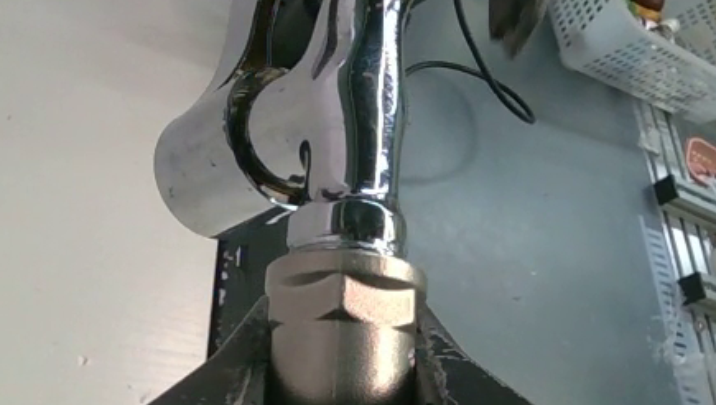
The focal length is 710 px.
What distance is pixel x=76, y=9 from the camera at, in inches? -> 19.1
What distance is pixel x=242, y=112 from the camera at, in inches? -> 5.5
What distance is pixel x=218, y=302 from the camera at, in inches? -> 17.4
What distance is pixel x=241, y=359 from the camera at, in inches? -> 4.1
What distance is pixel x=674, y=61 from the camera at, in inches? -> 31.3
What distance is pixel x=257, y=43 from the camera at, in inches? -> 6.2
